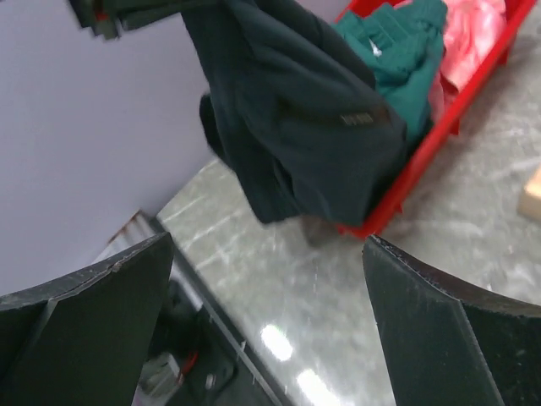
Q: What distance is the small pale label @ (355, 120) from the camera at? (Unit: cm) Return JSON.
A: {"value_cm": 27.1}
Q: depth of point (303, 55)
(Unit: cm) Return JSON.
A: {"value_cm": 23.9}
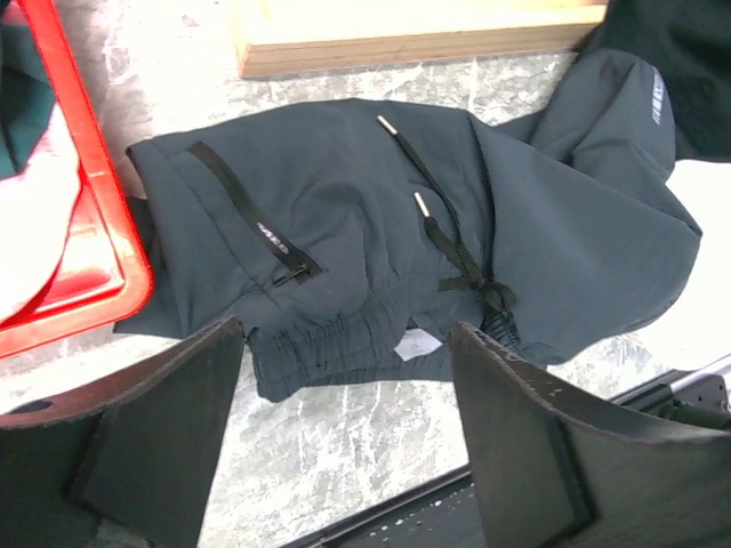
Q: What distance is point (320, 211) from the camera at? (Unit: cm) Return JSON.
A: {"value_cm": 30.7}
Q: depth of the shorts @ (377, 228)
(Unit: cm) Return JSON.
A: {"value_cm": 28.7}
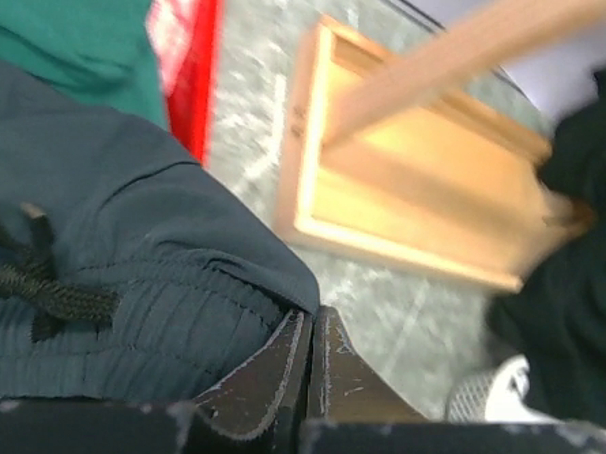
Q: What distance is point (467, 181) from the camera at? (Unit: cm) Return JSON.
A: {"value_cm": 71.6}
Q: depth of point (391, 67)
(Unit: cm) Return JSON.
A: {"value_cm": 46.2}
